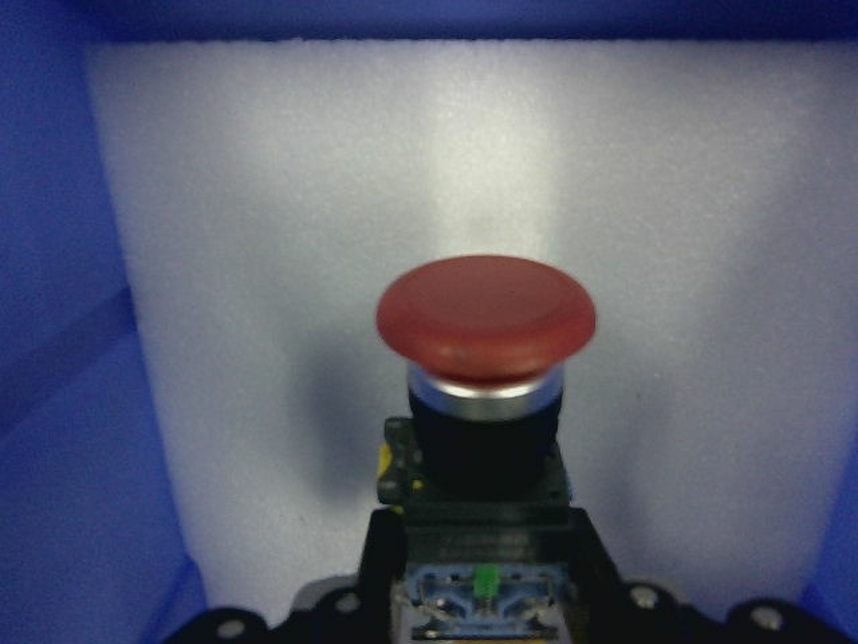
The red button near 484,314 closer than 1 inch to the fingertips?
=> No.
